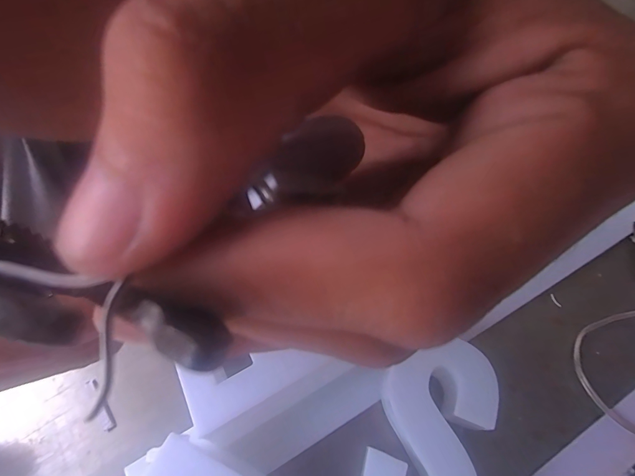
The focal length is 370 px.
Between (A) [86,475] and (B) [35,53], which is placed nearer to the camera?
(B) [35,53]

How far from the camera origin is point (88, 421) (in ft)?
0.849

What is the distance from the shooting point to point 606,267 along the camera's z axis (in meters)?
0.292

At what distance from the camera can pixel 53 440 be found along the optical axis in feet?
0.836

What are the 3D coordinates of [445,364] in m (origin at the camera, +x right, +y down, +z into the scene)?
(0.078, 0.077, 0.221)

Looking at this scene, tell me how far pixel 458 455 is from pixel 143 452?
0.195 meters

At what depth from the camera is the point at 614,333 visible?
0.879 feet

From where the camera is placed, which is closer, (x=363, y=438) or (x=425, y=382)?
(x=425, y=382)

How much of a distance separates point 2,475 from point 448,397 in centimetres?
28.4

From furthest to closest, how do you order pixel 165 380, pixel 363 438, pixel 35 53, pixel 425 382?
pixel 165 380 → pixel 363 438 → pixel 425 382 → pixel 35 53

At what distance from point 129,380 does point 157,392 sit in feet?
0.073

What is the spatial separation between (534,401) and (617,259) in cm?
13.9

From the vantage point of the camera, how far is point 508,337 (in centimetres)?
28.0

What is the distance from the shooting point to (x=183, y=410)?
257 millimetres

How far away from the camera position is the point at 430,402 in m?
0.212

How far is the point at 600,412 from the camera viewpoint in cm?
23.8

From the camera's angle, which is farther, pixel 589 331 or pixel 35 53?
pixel 589 331

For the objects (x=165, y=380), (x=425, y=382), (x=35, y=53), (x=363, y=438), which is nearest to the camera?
(x=35, y=53)

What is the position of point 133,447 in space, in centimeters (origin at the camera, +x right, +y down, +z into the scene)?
(-11.9, 13.6, 24.8)

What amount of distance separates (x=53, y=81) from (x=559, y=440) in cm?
33.3

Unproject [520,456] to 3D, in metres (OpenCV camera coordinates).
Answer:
(0.145, 0.155, 0.256)

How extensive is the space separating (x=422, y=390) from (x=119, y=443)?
0.199 meters

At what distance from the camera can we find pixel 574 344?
0.261 metres
